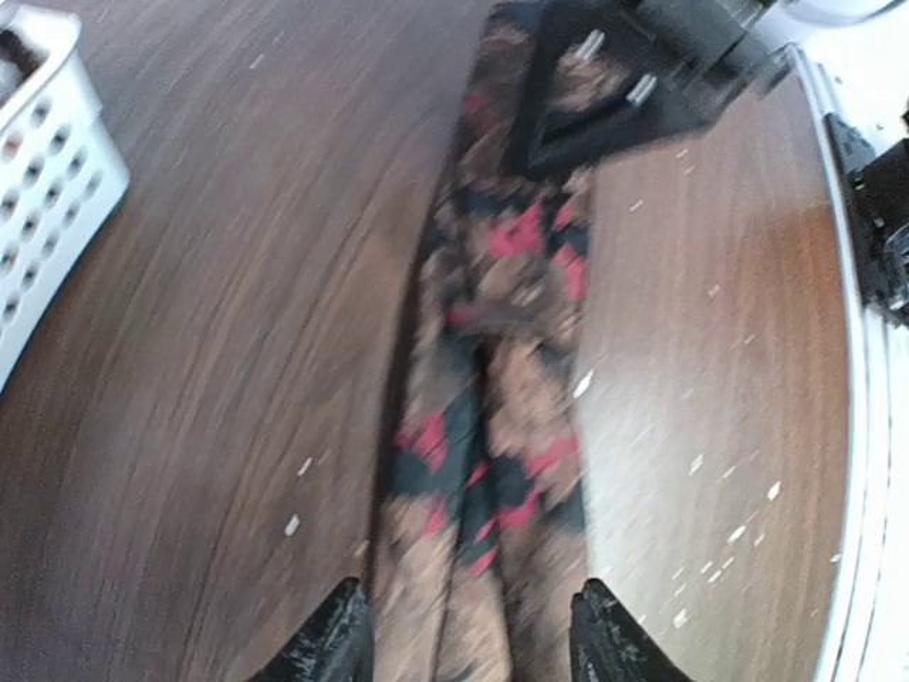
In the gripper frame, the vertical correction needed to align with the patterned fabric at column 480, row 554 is 4 cm down.
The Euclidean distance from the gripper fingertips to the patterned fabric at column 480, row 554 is 7 cm.
